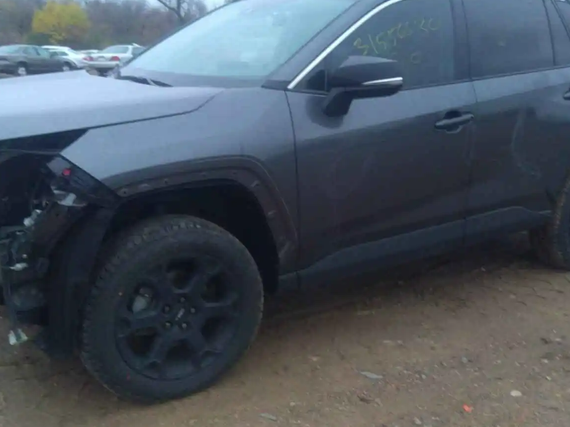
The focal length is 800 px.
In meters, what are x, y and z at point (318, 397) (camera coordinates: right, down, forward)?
(0.16, 0.84, 3.65)

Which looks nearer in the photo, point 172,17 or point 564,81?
point 564,81

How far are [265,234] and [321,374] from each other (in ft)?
2.44

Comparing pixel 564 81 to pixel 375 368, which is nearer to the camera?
pixel 375 368

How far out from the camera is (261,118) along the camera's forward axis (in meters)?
3.59

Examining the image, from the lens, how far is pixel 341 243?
395 cm

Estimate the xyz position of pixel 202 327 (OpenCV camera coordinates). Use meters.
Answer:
(-0.37, 0.51, 3.59)

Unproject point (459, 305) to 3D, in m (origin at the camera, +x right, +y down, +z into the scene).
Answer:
(1.04, 0.55, 4.72)

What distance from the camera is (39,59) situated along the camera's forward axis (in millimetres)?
29759

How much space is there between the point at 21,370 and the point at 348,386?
5.18ft

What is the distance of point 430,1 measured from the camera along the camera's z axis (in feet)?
14.2

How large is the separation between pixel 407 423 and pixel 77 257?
1.56 meters

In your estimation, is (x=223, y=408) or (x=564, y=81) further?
(x=564, y=81)

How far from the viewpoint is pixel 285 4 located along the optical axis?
4.44 meters

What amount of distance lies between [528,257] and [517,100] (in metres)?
1.37

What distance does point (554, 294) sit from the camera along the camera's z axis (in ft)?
16.1

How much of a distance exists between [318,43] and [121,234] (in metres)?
1.36

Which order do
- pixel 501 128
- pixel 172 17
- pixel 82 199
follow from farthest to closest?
pixel 172 17
pixel 501 128
pixel 82 199

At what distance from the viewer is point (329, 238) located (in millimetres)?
3882

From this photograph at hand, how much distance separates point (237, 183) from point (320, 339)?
116cm

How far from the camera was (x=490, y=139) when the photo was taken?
14.6 ft

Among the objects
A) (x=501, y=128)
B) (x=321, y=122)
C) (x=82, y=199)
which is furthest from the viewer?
(x=501, y=128)

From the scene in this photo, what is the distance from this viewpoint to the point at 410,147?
4.05m
